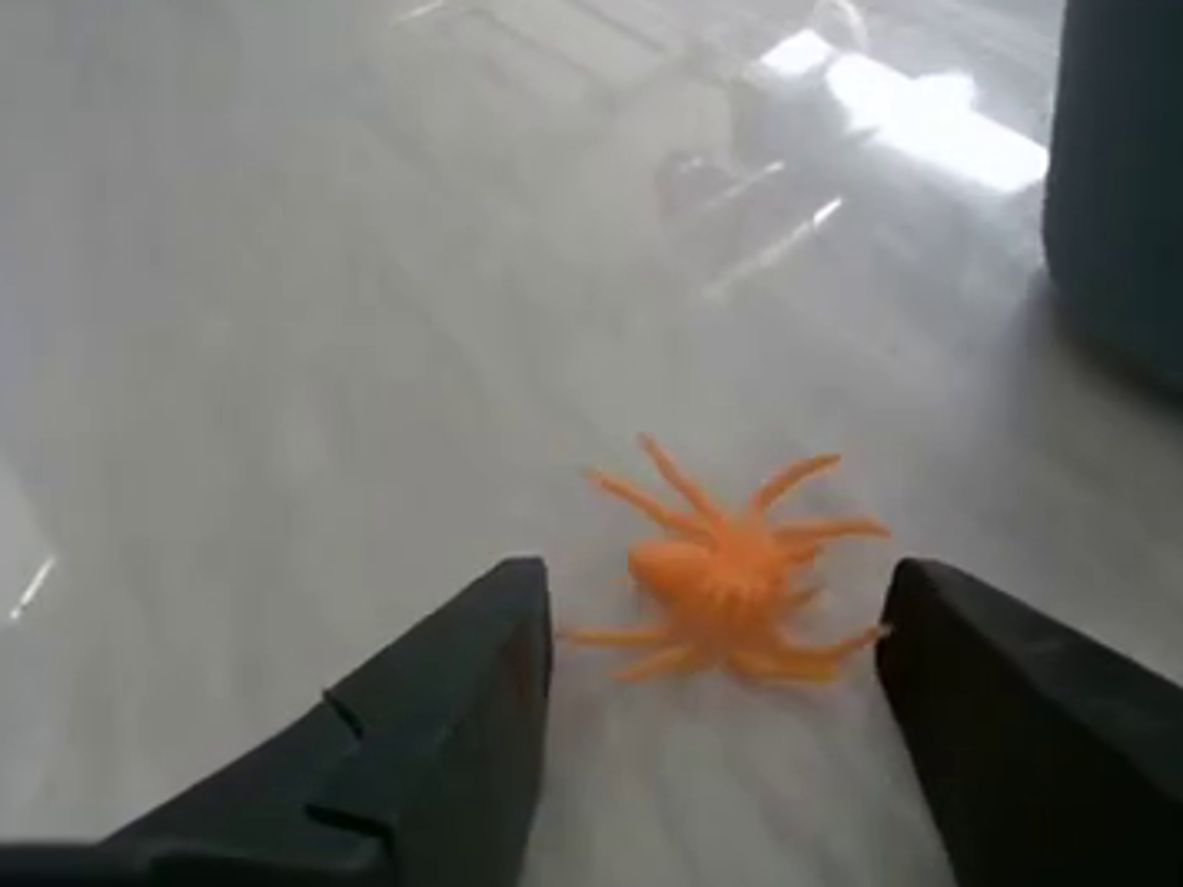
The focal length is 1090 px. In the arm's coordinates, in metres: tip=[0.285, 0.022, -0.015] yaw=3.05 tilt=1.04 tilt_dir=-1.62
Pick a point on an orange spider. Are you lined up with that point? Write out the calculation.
Orange spider: at (722, 586)
Where the gripper would land, going straight down: (752, 646)
Error right in the picture ≈ -0.003 m
Error up in the picture ≈ 0.006 m
Picture right, in the arm's axes = (cos(yaw), sin(yaw)) = (cos(3.05), sin(3.05)) = (-0.996, 0.091)
Picture up, in the arm's axes = (-sin(yaw), cos(yaw)) = (-0.091, -0.996)
Move = error right · picture right + error up · picture up = -0.003 · (-0.996, 0.091) + 0.006 · (-0.091, -0.996) = (0.002, -0.006) m
New position = tip + move = (0.285, 0.022) + (0.002, -0.006) = (0.287, 0.016) m
Distance to move = √(0.002² + (-0.006)²) = 0.006 m
Lined up (within 0.02 m)? 0.006 < 0.02, so yes
